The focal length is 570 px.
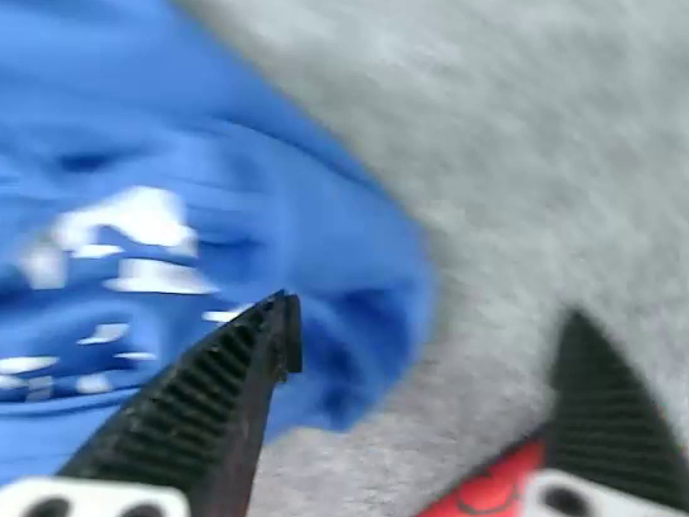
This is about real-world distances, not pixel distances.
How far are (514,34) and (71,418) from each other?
0.165m

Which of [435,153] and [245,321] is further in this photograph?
[435,153]

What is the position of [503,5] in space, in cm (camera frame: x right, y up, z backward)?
(3.8, 6.0, -13.6)

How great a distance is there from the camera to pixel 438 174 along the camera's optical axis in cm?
15.2

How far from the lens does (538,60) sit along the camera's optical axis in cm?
14.1

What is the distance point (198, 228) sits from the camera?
0.495ft

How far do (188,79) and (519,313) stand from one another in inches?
4.45

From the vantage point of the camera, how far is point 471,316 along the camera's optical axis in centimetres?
17.2

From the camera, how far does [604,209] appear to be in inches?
6.22

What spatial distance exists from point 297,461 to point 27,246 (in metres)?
0.107

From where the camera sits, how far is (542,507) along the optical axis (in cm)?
7.4

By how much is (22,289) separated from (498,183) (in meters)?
0.134

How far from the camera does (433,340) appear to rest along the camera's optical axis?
6.92 inches

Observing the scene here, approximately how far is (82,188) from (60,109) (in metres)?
0.020

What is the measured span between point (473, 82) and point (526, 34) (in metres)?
0.016

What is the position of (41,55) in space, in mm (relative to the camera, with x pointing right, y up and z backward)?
(-70, 47, -131)

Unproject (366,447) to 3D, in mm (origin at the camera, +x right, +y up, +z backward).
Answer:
(7, -62, -193)

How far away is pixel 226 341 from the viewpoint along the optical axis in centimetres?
11.5

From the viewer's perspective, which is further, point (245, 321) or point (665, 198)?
point (665, 198)

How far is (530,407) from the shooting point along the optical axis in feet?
0.613
